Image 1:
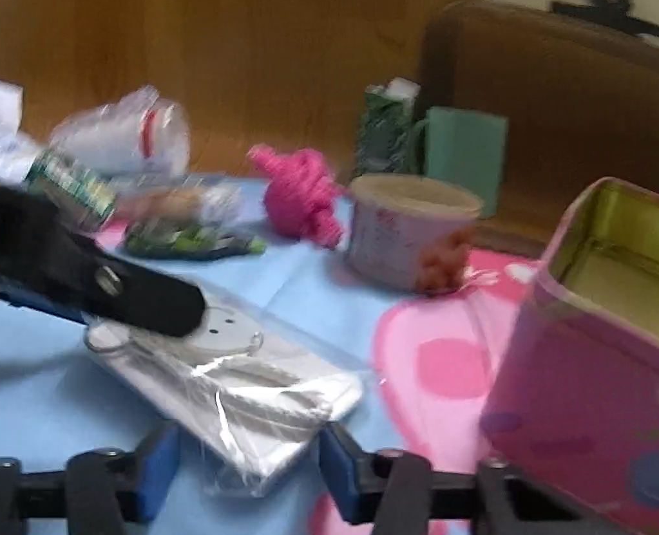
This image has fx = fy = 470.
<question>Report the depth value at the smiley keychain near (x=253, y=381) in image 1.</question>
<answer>The z-distance from the camera to the smiley keychain near (x=253, y=381) in image 1 is 144mm.</answer>
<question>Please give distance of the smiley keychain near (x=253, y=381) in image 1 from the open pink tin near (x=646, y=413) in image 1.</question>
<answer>The direct distance between the smiley keychain near (x=253, y=381) in image 1 and the open pink tin near (x=646, y=413) in image 1 works out to 135mm.</answer>
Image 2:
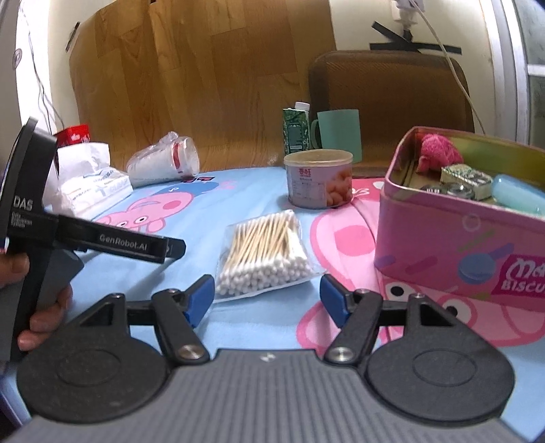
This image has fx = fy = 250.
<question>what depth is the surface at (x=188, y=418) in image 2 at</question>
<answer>The depth of the surface at (x=188, y=418) in image 2 is 36mm.</answer>
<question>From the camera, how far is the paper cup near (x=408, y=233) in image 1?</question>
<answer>Measured from the camera, the paper cup near (x=408, y=233) in image 1 is 286mm away.</answer>
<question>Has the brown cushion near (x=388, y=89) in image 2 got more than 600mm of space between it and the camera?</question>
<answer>No.</answer>
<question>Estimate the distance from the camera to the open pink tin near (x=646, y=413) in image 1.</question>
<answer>The open pink tin near (x=646, y=413) in image 1 lies at roughly 134mm from the camera.</answer>
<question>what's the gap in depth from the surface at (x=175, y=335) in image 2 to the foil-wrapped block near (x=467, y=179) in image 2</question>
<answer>The foil-wrapped block near (x=467, y=179) in image 2 is farther from the camera than the surface at (x=175, y=335) in image 2 by 187mm.</answer>
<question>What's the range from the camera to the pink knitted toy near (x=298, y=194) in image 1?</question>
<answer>The z-distance from the camera to the pink knitted toy near (x=298, y=194) in image 1 is 351mm.</answer>
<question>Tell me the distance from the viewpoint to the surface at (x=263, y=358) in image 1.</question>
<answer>The z-distance from the camera to the surface at (x=263, y=358) in image 1 is 153mm.</answer>
